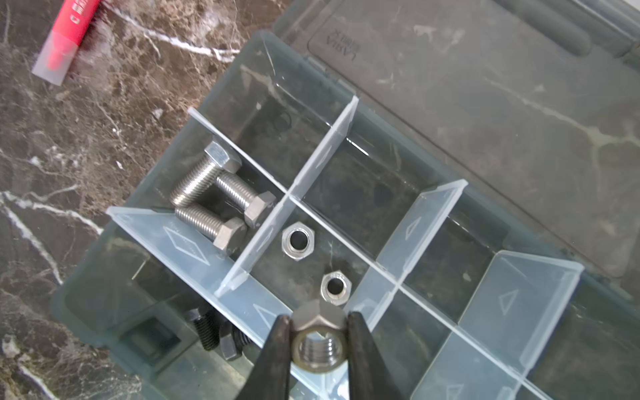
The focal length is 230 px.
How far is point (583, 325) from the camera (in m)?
0.167
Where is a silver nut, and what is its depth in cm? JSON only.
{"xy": [296, 243], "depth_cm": 17.0}
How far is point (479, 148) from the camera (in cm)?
18.0
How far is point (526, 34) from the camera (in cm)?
18.8
